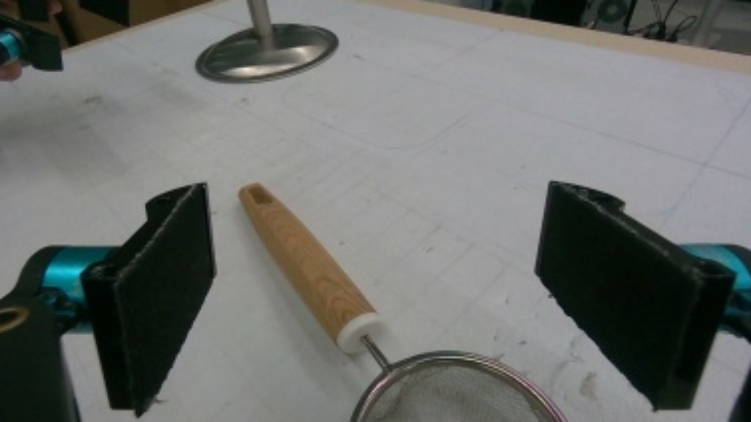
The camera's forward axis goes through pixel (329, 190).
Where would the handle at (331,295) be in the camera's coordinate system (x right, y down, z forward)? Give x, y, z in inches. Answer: (0.0, 1.6, 6.8)
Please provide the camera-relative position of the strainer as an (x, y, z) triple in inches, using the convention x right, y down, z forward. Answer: (1.6, 2.8, 6.1)
